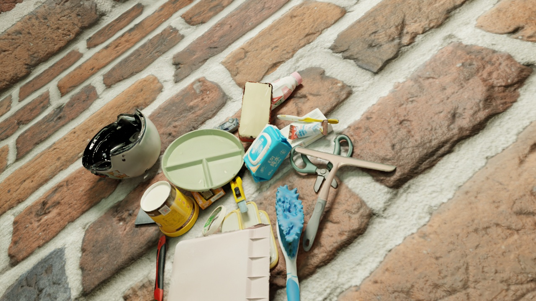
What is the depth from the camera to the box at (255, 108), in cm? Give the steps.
Edge pixels: (259, 82), (252, 142)
Physical size across the view ≈ 16.9 cm
Apparent size = sqrt((259 - 252)^2 + (142 - 82)^2) = 60 px
Focal length ≈ 380 px
Depth = focal length * physical size / apparent size = 380 * 16.9 / 60 = 107.0 cm
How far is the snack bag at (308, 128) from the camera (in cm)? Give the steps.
Edge pixels: (288, 132), (327, 127)
Physical size across the view ≈ 10.2 cm
Apparent size = sqrt((327 - 288)^2 + (132 - 127)^2) = 39 px
Depth = focal length * physical size / apparent size = 380 * 10.2 / 39 = 99.4 cm
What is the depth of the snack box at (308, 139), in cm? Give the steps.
Edge pixels: (287, 140), (325, 117)
Physical size across the view ≈ 12.0 cm
Apparent size = sqrt((325 - 287)^2 + (140 - 117)^2) = 44 px
Depth = focal length * physical size / apparent size = 380 * 12.0 / 44 = 103.6 cm
